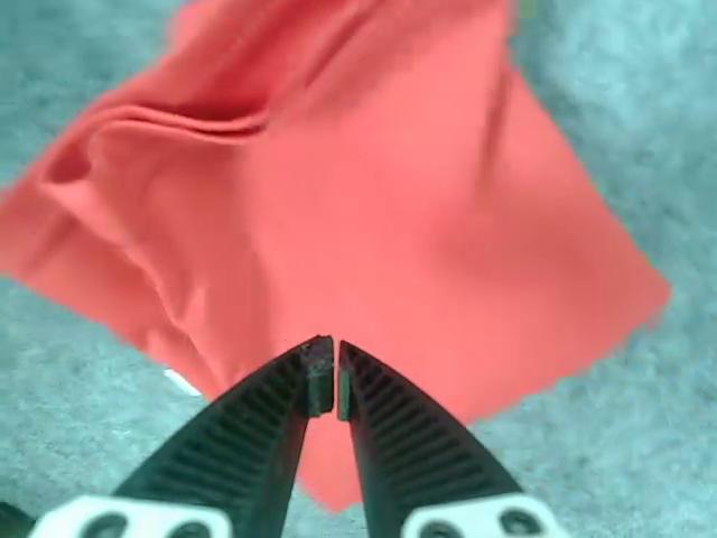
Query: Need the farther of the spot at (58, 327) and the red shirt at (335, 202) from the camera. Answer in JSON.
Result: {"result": "spot at (58, 327)"}
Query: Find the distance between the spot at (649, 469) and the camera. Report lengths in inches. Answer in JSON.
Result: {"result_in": 9.2}
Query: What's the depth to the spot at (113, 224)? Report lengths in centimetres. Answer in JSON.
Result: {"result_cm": 17.5}
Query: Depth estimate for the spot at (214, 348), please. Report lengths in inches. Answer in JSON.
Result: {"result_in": 8.0}
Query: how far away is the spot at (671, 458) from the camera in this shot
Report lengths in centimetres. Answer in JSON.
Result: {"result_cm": 23.0}
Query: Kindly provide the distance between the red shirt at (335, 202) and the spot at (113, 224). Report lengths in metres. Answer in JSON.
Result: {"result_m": 0.077}
